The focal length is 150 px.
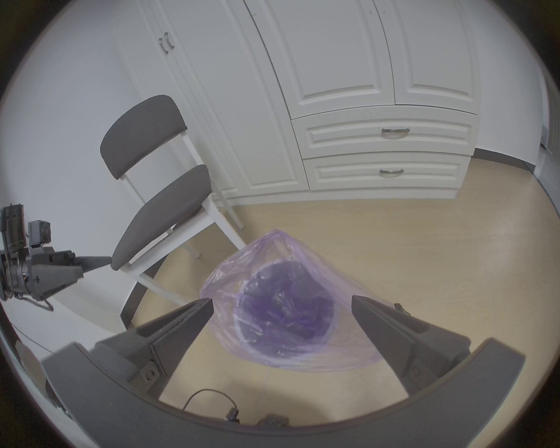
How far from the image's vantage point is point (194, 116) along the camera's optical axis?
0.600 m

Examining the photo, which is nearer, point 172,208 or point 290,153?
point 172,208

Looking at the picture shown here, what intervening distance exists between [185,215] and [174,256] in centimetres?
85.9

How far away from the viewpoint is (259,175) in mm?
806

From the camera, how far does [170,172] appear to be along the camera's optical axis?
88.0 centimetres

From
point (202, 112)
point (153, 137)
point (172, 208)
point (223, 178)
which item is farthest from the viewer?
point (223, 178)

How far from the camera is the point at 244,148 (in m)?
0.696

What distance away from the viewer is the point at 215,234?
0.934 meters

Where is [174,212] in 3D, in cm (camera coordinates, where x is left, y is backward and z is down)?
(24.5, -30.6, -2.7)

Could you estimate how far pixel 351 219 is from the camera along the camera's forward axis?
672 mm

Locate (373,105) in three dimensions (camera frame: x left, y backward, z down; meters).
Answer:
(-0.328, -0.392, -0.420)

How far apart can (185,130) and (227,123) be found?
0.199 m

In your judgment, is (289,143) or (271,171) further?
(271,171)

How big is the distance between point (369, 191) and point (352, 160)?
20.0 cm

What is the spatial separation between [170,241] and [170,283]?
656 mm

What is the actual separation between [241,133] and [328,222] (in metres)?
0.594

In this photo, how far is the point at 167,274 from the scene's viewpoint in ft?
2.740

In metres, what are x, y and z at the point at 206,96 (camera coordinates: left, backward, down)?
(0.336, -0.511, -0.580)

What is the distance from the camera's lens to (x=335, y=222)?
2.271 ft

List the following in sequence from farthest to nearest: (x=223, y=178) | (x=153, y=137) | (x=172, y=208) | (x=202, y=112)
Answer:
(x=223, y=178) → (x=202, y=112) → (x=153, y=137) → (x=172, y=208)

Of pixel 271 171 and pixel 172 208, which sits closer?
pixel 172 208

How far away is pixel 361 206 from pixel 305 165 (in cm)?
34.6

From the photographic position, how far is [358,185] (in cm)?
67.3
